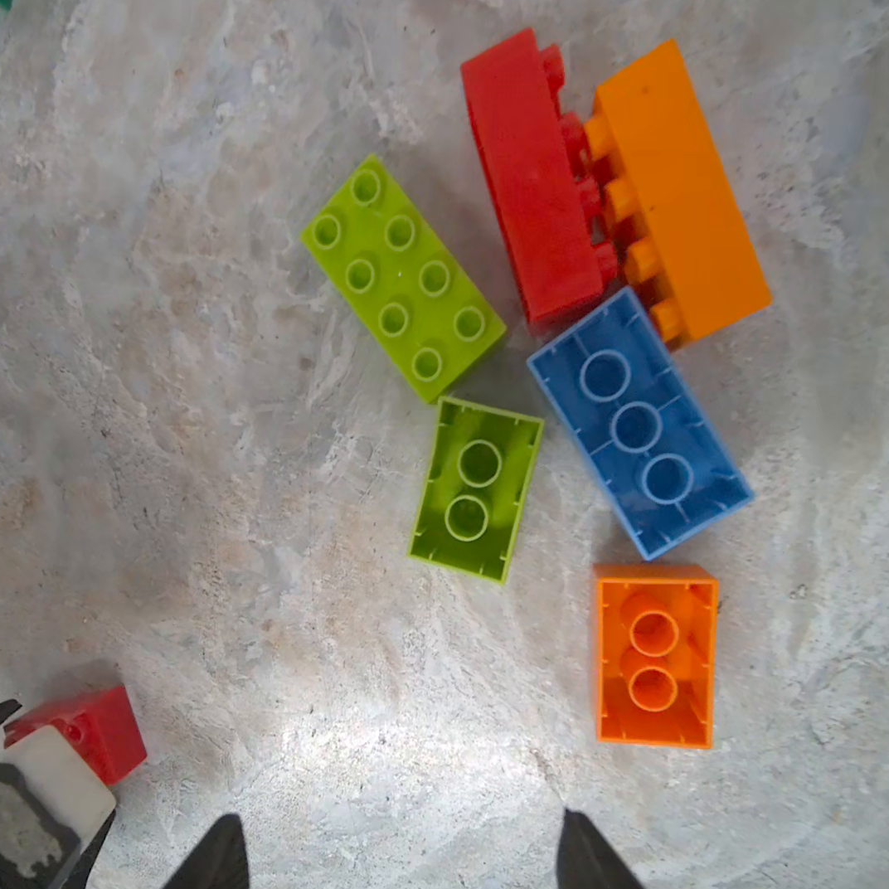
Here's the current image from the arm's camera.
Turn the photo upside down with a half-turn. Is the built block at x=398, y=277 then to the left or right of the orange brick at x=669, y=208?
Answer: Right.
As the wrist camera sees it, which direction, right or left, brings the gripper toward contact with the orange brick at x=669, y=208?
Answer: Right.
